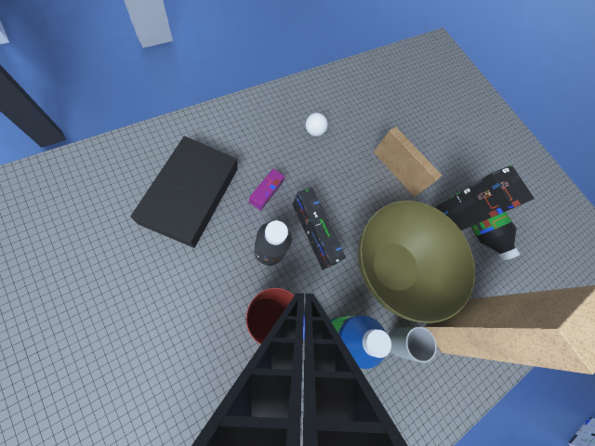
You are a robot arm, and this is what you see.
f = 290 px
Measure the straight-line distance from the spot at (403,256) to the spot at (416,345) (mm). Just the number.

146

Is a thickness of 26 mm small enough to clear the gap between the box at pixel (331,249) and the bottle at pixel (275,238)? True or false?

true

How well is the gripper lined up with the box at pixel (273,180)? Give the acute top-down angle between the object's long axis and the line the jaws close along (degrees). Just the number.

59

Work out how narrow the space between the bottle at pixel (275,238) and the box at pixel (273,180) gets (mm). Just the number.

46

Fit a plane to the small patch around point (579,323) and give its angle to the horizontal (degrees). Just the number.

0

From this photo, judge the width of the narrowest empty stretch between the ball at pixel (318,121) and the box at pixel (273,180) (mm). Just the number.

111

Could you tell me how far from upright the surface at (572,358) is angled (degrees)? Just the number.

0

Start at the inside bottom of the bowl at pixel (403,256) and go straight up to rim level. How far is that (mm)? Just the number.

73

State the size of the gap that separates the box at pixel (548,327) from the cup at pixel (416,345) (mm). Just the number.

29

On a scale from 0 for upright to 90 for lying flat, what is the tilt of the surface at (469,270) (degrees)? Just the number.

10

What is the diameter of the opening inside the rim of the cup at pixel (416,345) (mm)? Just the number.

43

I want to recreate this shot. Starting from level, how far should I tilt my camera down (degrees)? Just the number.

68

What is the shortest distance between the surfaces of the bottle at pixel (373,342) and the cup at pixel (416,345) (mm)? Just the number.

43

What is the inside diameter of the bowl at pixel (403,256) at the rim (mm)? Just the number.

186

